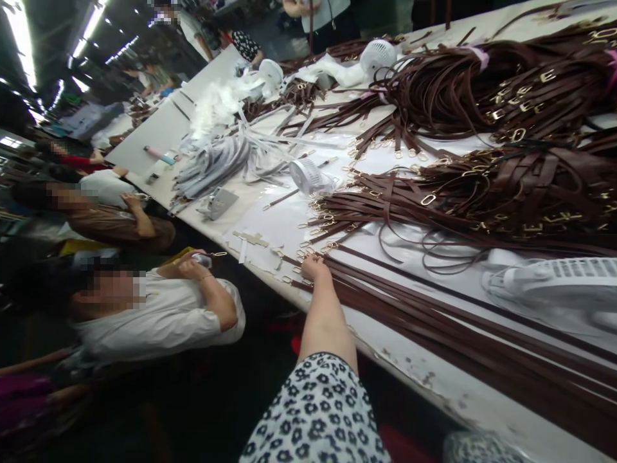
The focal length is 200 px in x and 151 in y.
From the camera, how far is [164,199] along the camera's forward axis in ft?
5.401

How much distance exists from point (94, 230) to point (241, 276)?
3.301ft

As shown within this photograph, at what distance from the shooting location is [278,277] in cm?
75.1

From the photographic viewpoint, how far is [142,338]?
600mm

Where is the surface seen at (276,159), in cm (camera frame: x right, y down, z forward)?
(-17.5, -53.7, 114.5)

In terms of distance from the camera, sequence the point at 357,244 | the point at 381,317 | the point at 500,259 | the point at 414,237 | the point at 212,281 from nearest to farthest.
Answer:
the point at 500,259 → the point at 381,317 → the point at 414,237 → the point at 357,244 → the point at 212,281

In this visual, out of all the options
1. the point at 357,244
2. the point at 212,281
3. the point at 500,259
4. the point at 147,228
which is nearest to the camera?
the point at 500,259

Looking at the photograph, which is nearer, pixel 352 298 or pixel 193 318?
pixel 352 298

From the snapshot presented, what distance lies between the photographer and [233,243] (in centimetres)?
96.8

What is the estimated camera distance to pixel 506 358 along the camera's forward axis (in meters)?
0.390

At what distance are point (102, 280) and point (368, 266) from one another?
86.4 centimetres

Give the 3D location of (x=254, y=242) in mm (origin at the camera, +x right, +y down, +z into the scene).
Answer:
(-234, 66, 910)

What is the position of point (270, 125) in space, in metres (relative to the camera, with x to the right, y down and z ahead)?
(-0.243, -0.931, 1.365)

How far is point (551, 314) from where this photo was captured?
15.52 inches

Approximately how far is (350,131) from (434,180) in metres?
0.584

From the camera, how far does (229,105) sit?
1622 mm

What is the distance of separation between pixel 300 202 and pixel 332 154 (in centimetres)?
35.1

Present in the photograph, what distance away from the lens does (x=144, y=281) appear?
2.508 feet

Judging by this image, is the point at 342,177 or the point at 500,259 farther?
the point at 342,177

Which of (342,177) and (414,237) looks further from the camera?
(342,177)

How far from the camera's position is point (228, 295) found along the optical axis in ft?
2.508

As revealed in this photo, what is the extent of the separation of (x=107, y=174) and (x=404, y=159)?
3113 mm

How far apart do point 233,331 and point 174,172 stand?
1769mm
